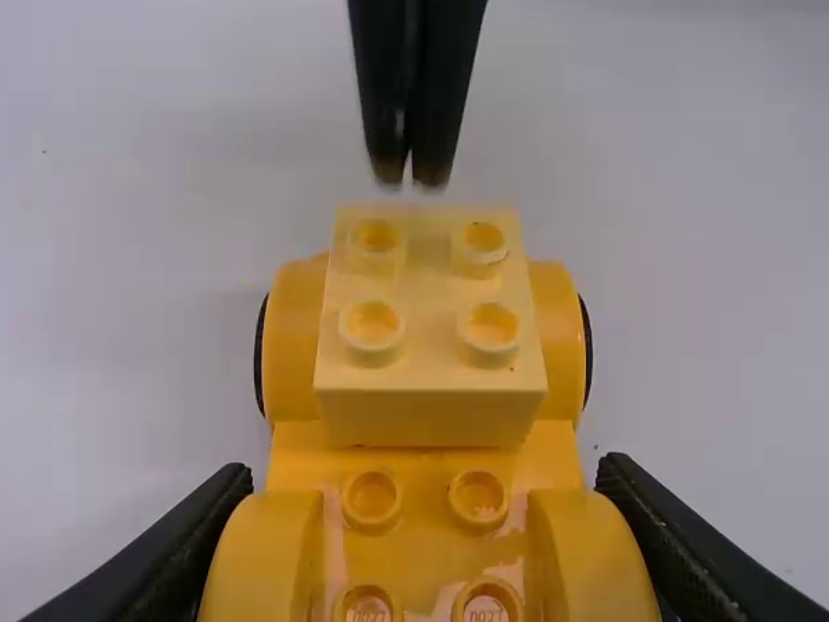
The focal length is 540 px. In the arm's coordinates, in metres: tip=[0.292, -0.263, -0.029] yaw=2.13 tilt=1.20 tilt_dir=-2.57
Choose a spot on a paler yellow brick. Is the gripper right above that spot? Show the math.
Paler yellow brick: pixel (429, 411)
Where the gripper would land: (423, 490)
Gap right in the picture ≈ 0.002 m
Gap up in the picture ≈ 0.003 m
Picture right, in the arm's axes = (cos(yaw), sin(yaw)) = (cos(2.13), sin(2.13)) = (-0.531, 0.848)
Picture up, in the arm's axes = (-sin(yaw), cos(yaw)) = (-0.848, -0.531)
Move = gap right × picture right + gap up × picture up = 0.002 × (-0.531, 0.848) + 0.003 × (-0.848, -0.531) = (-0.004, 0.000) m
New position = tip + move = (0.292, -0.263) + (-0.004, 0.000) = (0.288, -0.263) m
Length of the move = √((-0.004)² + 0.000²) = 0.004 m
Lined up (within 0.02 m)? 0.004 < 0.02, so yes
